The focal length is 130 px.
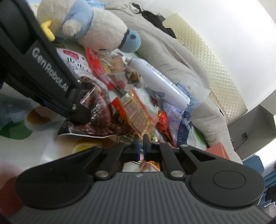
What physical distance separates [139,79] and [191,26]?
1.816 meters

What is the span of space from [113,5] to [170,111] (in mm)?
849

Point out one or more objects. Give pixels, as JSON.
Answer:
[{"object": "clear red-bordered packet", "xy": [138, 112]}]

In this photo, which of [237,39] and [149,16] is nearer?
[149,16]

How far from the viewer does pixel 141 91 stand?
14.18 inches

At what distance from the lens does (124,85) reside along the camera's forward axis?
270mm

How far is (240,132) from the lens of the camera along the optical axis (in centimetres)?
152.6

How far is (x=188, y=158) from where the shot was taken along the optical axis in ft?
0.234

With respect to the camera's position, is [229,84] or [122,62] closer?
[122,62]

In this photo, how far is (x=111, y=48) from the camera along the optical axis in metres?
0.268

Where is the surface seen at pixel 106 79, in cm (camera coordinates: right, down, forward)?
(-7.1, -5.8, 26.0)

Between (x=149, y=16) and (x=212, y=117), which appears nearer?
(x=212, y=117)

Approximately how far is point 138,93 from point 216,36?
181.9 centimetres

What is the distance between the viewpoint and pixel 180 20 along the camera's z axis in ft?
4.828

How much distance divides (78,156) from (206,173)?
77 mm

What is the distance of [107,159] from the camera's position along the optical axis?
0.227ft

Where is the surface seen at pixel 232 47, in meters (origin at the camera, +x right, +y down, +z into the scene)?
(1.338, -0.854, 1.350)

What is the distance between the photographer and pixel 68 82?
8.7cm
